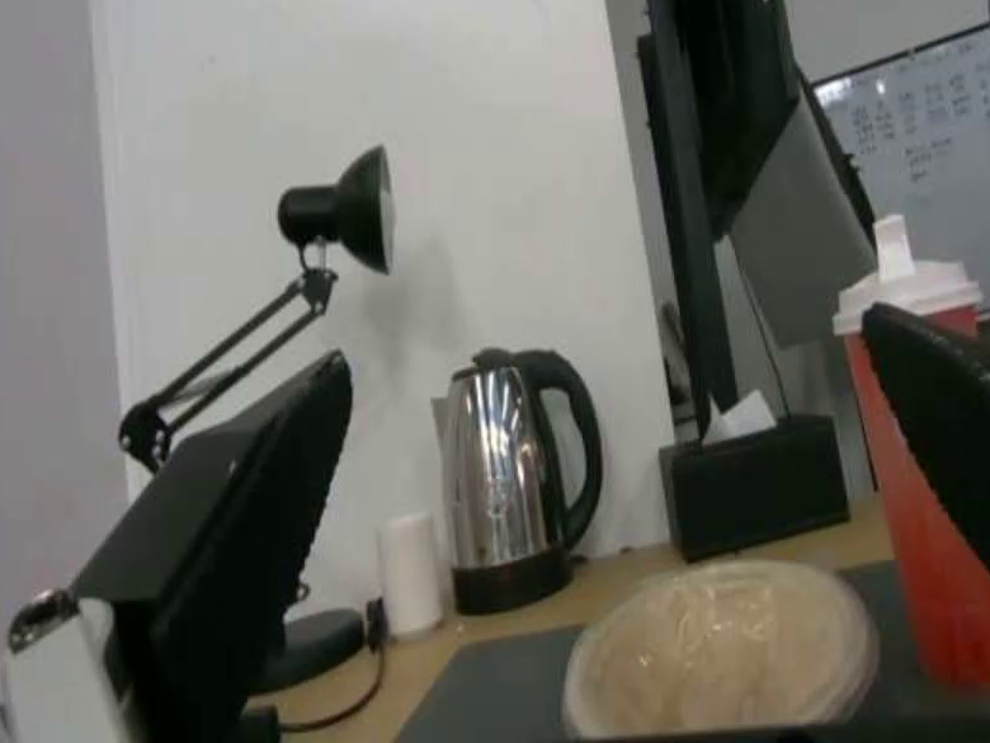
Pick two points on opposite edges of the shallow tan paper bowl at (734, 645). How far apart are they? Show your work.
Real size ≈ 15.2 cm
Edge pixels: (572, 656), (876, 636)
Size in pixels = √((876 - 572)² + (656 - 636)²) = 305 px
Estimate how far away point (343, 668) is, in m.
0.681
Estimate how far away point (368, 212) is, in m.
0.739
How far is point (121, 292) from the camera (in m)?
0.999
